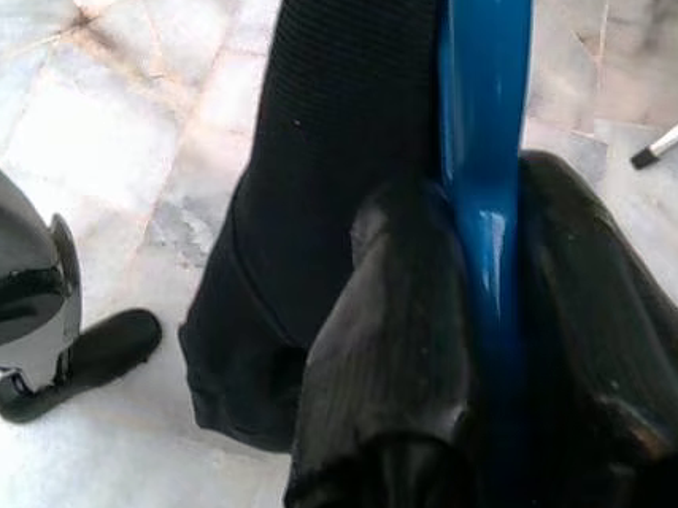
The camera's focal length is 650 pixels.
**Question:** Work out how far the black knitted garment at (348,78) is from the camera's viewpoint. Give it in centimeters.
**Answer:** The camera sees the black knitted garment at (348,78) at a depth of 9.6 cm.

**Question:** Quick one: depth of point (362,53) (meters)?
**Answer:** The camera is separated from point (362,53) by 0.092 m.

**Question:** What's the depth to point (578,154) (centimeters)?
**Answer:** In camera coordinates, point (578,154) has a depth of 95.5 cm.

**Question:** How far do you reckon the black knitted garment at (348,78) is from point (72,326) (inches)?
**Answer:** The black knitted garment at (348,78) and point (72,326) sit about 21.1 in from each other.

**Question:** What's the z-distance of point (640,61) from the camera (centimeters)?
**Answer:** From the viewpoint of this photo, point (640,61) is 102.9 cm away.

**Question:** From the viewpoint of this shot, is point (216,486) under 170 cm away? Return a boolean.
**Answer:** True

